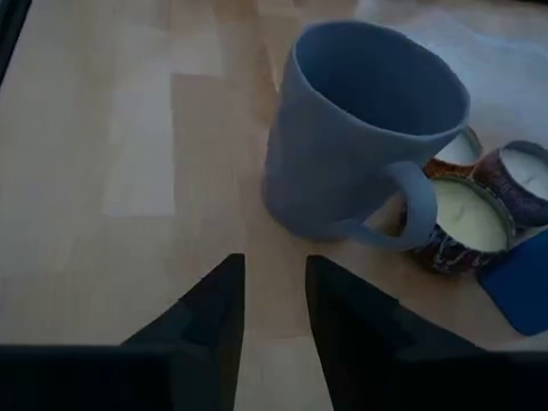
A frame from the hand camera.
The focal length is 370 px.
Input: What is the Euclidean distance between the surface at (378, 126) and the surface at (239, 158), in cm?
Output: About 9.4 cm.
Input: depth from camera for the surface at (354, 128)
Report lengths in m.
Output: About 0.160 m.
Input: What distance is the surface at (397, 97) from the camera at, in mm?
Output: About 214 mm.
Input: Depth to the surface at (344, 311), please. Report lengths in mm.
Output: About 78 mm.
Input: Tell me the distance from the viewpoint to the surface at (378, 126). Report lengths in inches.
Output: About 8.9 in.
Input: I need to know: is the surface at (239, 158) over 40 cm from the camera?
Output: No.
